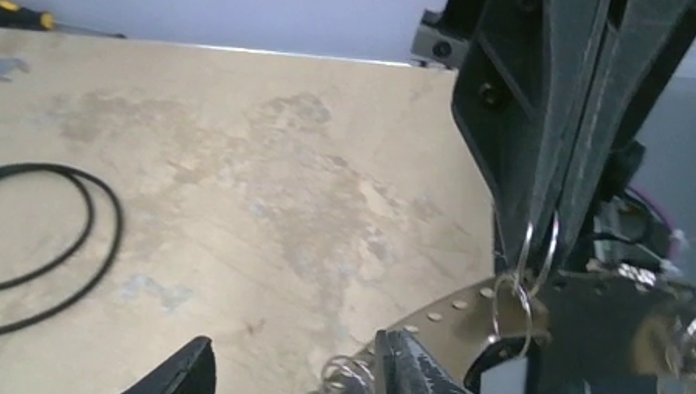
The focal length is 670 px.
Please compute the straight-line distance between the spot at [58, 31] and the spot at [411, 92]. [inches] 17.8 inches.
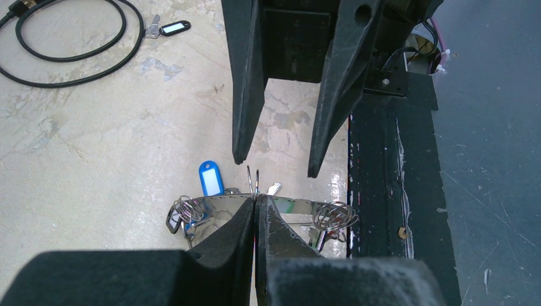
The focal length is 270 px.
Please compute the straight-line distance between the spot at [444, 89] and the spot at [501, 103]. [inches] 3.3 inches.
